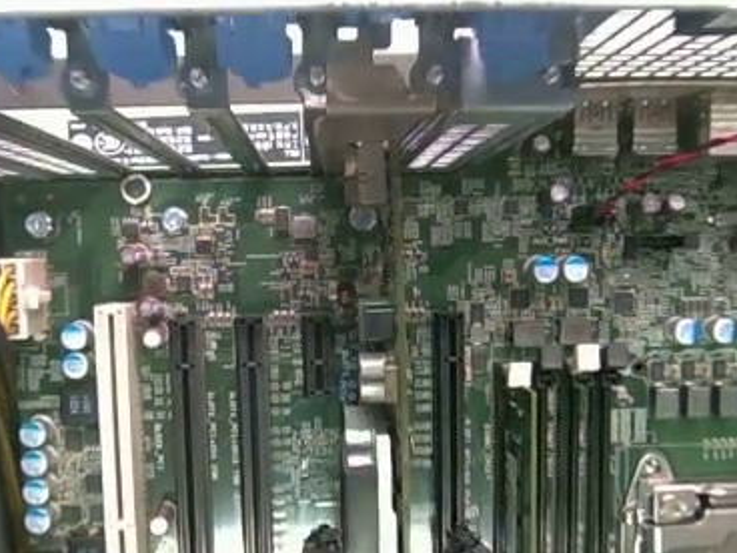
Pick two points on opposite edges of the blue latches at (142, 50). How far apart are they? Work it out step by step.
Actual size ~ 1.2 cm
Edge pixels: (96, 52), (174, 49)
Apparent size = sqrt((174 - 96)**2 + (52 - 49)**2) = 78 px
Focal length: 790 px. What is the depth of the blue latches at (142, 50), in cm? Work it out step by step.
Distance = focal length * actual size / apparent size = 790 * 1.2 / 78 = 12.2 cm
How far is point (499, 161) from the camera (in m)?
0.25
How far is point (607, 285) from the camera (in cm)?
25.2
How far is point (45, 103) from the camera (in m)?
0.14
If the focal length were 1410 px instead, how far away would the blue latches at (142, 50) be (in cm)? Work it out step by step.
Distance = focal length * actual size / apparent size = 1410 * 1.2 / 78 = 21.7 cm
